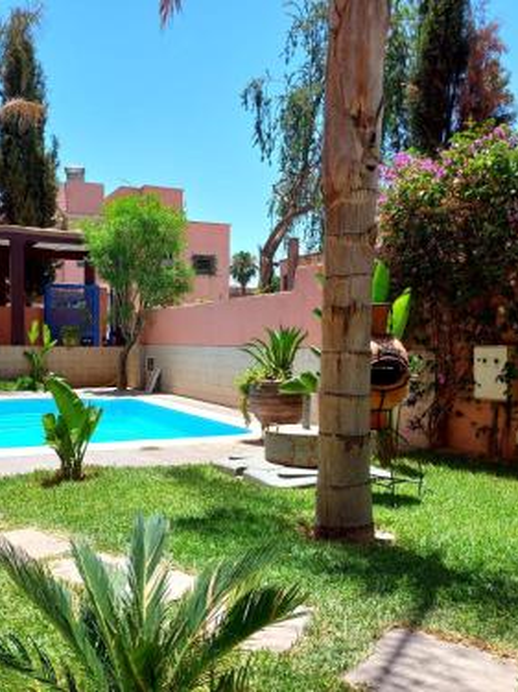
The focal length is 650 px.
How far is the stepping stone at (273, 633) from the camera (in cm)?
318.2
